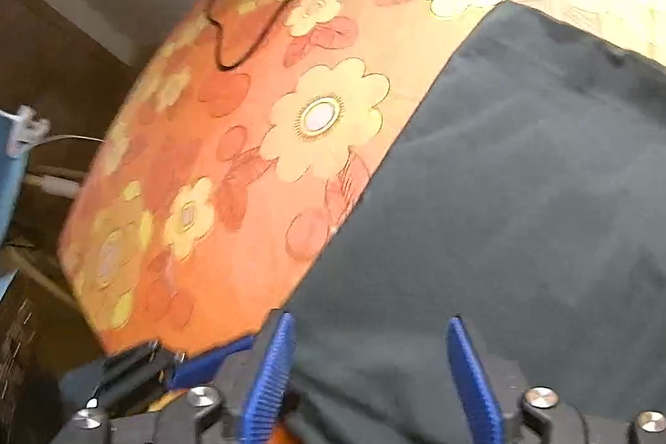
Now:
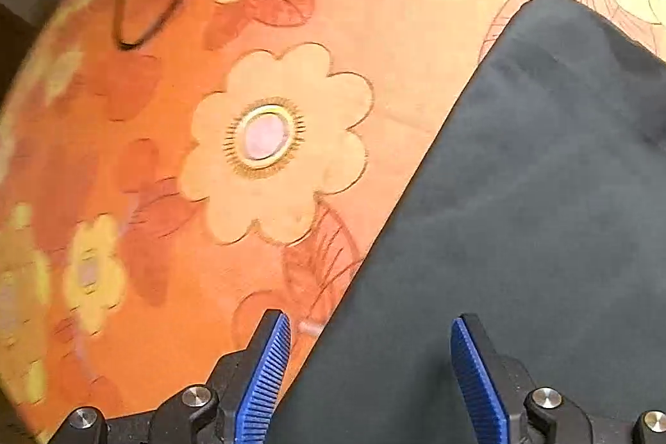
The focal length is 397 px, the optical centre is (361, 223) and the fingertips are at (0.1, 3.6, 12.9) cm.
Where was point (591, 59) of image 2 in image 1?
[529, 40]
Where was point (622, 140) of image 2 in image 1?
[556, 91]
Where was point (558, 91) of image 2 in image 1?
[505, 65]
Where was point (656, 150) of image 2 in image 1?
[586, 94]
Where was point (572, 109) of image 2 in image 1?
[516, 75]
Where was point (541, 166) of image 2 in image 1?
[491, 113]
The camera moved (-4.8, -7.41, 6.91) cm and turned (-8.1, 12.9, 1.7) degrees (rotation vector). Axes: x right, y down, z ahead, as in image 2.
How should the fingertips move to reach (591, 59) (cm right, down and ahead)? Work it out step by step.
Same point in image 1: (529, 40)
Lens distortion: too large to triangulate
Estimated depth ~ 14.4 cm
Right of the camera ~ 10.3 cm
Down from the camera ~ -7.3 cm
From the fingertips = (right, down, depth) - fingertips = (10.3, -7.3, 14.4) - (0.1, 3.6, 12.9) = (10.2, -10.9, 1.5) cm
If I closed now, would that point be between the fingertips? no
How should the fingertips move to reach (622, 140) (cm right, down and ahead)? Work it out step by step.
Same point in image 1: (556, 91)
Lens distortion: too large to triangulate
Estimated depth ~ 13.9 cm
Right of the camera ~ 11.1 cm
Down from the camera ~ -3.5 cm
From the fingertips = (right, down, depth) - fingertips = (11.1, -3.5, 13.9) - (0.1, 3.6, 12.9) = (11.0, -7.1, 1.0) cm
If I closed now, would that point be between the fingertips? no
